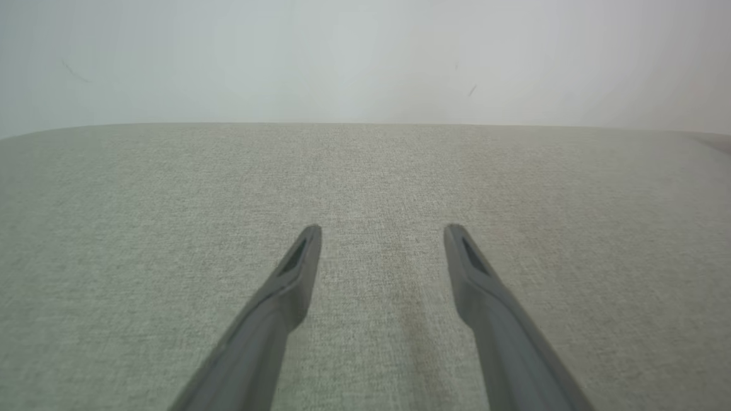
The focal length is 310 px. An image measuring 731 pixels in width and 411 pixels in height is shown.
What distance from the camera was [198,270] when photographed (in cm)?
15.3

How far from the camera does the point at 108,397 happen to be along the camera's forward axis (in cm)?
10.6

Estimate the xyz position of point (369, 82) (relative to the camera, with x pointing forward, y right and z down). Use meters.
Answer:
(0.487, 0.007, -0.192)

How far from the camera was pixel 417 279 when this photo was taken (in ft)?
0.499

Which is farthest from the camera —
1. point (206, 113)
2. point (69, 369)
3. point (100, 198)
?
point (206, 113)

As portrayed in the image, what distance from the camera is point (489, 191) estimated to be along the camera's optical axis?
22.0 cm

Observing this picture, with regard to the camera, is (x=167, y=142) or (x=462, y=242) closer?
(x=462, y=242)

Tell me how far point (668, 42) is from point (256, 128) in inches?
27.00

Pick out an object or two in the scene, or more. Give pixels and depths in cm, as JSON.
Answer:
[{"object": "pale wall", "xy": [379, 48], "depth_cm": 46.0}]

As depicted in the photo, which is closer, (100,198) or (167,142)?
(100,198)

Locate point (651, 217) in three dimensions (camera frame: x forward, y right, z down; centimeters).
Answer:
(20.0, 20.4, 0.8)

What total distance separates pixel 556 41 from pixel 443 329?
1.769 ft

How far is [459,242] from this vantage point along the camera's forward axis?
9.2 centimetres

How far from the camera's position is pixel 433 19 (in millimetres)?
446

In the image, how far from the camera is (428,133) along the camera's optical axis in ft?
1.048

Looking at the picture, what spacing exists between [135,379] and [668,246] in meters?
0.293

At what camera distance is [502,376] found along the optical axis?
0.200 ft

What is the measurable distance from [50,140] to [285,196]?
27.7 cm
